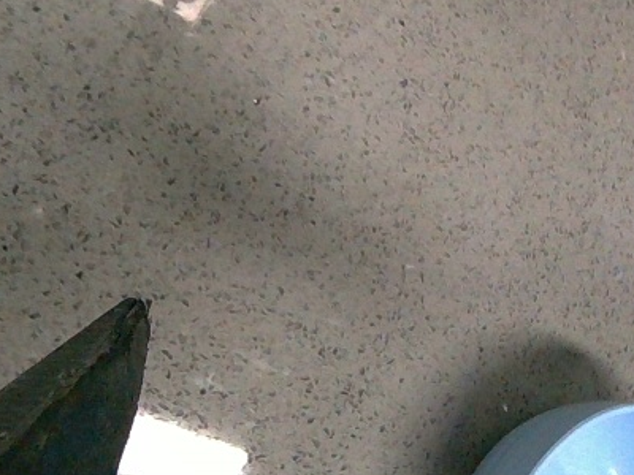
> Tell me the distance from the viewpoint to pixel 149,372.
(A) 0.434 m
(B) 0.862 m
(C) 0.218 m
C
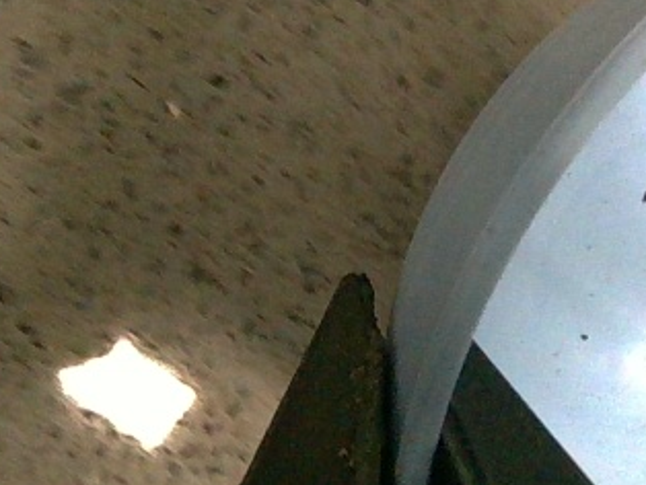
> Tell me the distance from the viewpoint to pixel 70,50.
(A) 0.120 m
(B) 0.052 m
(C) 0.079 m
A
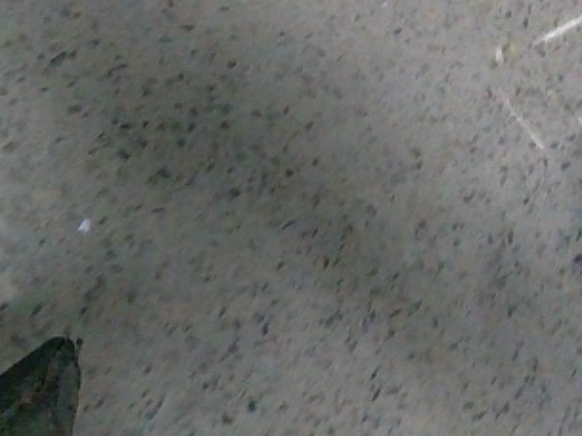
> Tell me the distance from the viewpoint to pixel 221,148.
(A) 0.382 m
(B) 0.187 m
B
